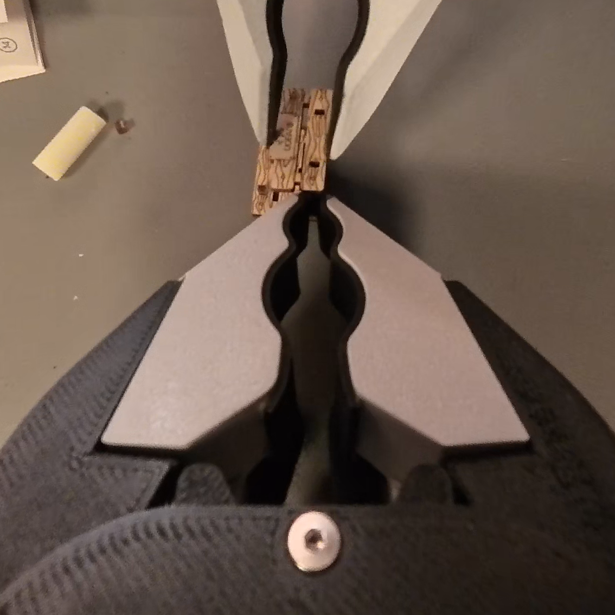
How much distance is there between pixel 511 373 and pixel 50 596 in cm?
7.0

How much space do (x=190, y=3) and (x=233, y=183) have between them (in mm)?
84

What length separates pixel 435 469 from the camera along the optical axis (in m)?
0.064

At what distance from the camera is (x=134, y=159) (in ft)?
0.511

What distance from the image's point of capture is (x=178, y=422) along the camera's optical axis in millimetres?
71

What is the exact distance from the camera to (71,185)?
0.505ft

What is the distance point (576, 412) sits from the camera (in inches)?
2.81

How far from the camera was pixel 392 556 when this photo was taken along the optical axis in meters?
0.054

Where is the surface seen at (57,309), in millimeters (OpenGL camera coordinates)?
(-82, 1, -148)

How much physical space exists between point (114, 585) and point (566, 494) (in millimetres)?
56

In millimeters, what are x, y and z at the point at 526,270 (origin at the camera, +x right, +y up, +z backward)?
(78, 15, -152)

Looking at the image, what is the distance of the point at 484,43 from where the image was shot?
0.540 ft

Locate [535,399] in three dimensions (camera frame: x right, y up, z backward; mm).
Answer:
(37, -14, -73)

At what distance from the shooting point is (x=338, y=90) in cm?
11.1

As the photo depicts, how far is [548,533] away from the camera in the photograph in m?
0.059
